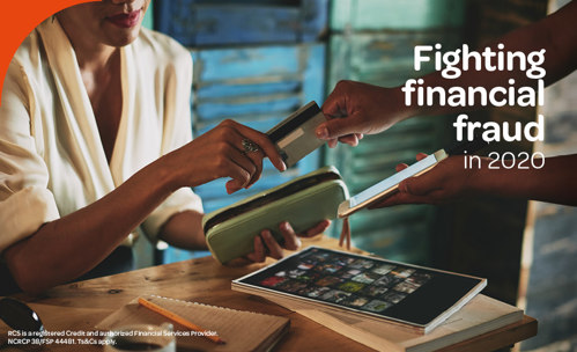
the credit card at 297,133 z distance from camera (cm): 104.8
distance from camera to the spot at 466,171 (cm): 104.0
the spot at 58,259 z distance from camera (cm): 104.3
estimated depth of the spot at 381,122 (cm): 116.7
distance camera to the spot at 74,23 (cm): 118.7
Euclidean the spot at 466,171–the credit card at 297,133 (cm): 19.3
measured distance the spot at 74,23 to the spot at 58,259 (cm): 32.1
